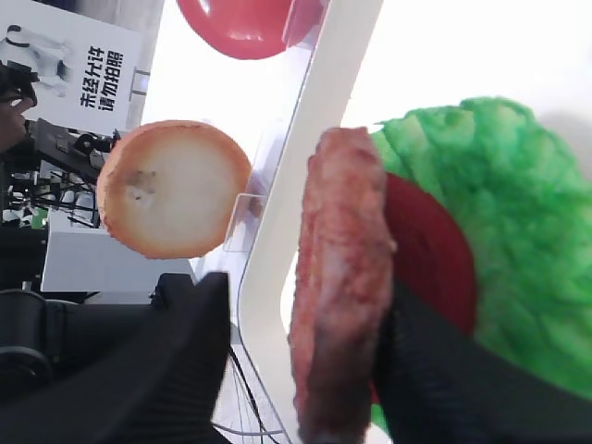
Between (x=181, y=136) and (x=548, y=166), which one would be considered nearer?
(x=548, y=166)

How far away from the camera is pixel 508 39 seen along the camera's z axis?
0.514 feet

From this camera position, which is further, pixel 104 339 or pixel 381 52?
pixel 104 339

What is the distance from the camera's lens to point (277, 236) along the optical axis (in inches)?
10.18

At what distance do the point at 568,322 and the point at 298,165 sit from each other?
6.16 inches

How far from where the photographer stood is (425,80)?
18.8 cm

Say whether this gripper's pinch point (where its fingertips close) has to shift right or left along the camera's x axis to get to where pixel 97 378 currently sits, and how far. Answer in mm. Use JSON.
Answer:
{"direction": "left", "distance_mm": 31}

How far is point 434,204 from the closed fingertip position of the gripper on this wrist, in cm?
5.5

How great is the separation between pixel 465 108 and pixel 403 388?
0.099 meters

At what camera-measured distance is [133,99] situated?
299.1 centimetres

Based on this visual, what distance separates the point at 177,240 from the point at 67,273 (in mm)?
664

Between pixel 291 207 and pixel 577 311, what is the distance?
6.37 inches

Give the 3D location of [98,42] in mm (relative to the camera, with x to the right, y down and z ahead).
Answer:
(-1139, -943, 2591)

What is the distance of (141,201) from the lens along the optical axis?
27.4 centimetres

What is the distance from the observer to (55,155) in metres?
1.037

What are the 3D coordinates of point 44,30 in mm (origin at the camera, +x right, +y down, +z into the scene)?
(-1378, -960, 2472)

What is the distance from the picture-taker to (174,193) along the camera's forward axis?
0.281 metres

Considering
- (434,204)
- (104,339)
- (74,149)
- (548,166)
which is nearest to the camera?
(548,166)

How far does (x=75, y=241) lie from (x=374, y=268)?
869mm

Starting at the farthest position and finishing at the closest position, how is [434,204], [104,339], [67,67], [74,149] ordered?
[67,67], [74,149], [104,339], [434,204]

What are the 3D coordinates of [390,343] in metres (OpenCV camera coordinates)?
(0.017, 0.025, 0.082)

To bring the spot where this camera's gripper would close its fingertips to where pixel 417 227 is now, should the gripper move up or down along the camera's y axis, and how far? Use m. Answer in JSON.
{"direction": "up", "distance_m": 0.019}

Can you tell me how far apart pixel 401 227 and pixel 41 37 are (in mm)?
2888

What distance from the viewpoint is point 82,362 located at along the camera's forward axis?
1.255 ft

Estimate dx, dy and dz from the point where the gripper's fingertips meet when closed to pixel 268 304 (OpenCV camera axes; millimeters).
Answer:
(-18, 33, 149)

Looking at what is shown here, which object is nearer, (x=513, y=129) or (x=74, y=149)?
(x=513, y=129)

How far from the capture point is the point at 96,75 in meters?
2.644
